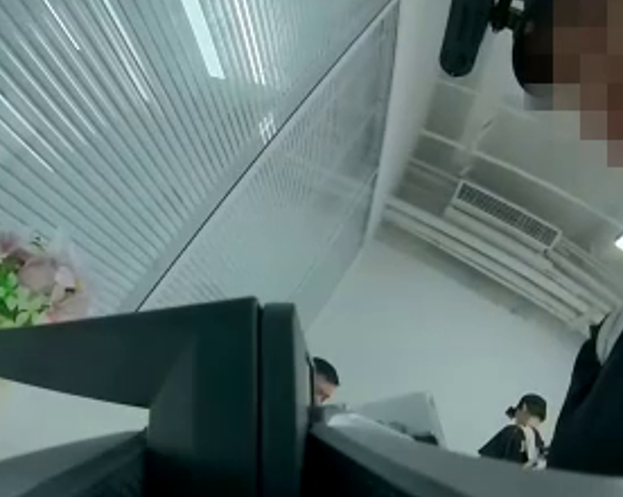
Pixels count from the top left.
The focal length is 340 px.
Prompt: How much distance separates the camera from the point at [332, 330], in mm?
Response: Approx. 2863 mm

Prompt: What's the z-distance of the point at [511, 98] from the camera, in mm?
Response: Approx. 2256 mm

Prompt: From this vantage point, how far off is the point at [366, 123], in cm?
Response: Approx. 156.4 cm

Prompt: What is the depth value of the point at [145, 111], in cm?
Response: Approx. 49.9 cm

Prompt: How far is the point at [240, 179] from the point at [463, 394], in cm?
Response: Approx. 283.0 cm

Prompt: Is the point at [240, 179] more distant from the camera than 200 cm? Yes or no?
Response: No

